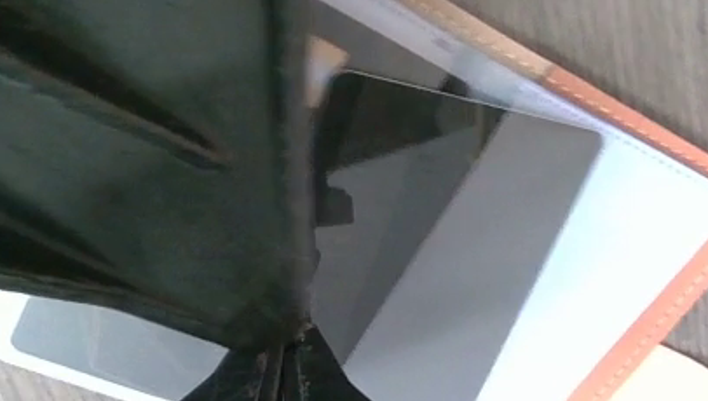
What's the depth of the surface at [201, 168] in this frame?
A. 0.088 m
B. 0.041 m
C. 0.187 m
A.

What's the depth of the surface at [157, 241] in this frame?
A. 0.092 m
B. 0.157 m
A.

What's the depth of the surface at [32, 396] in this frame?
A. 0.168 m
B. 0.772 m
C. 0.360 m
A.

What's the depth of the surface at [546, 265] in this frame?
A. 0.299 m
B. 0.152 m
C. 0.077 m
B.

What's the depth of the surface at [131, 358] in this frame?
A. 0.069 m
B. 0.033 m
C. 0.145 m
C.

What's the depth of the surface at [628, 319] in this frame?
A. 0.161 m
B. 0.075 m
A.

